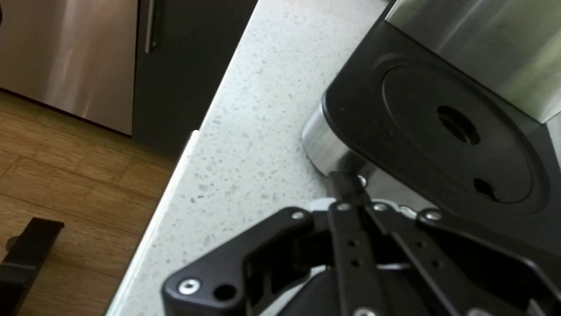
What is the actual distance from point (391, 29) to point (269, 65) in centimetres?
11.6

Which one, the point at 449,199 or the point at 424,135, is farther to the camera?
the point at 424,135

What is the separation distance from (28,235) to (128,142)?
1.475 ft

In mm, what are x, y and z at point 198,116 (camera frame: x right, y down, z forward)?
(-253, -130, 967)

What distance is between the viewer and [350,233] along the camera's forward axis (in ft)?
0.34

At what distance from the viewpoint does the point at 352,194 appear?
0.462 ft

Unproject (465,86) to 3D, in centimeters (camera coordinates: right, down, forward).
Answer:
(14.8, -5.9, 26.0)

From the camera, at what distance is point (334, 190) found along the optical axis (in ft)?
0.49

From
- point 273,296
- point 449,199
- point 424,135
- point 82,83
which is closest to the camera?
point 273,296

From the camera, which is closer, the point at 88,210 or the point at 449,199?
the point at 449,199

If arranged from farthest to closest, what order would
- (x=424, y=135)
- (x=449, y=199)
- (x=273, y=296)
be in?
(x=424, y=135) → (x=449, y=199) → (x=273, y=296)

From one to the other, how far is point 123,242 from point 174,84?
1.646 ft

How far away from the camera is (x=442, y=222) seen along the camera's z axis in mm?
116

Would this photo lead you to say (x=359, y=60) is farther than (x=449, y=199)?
Yes

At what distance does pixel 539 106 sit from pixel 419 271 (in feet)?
0.87

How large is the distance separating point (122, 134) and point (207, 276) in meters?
1.19

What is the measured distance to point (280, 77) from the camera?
9.14 inches

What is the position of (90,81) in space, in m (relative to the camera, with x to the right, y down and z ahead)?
(-0.566, -0.227, 0.944)

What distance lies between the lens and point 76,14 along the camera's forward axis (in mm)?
785

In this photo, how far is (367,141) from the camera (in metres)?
0.17

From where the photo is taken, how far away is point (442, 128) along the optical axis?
20.9 centimetres

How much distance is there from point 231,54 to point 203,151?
673 millimetres

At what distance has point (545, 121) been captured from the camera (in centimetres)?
27.3
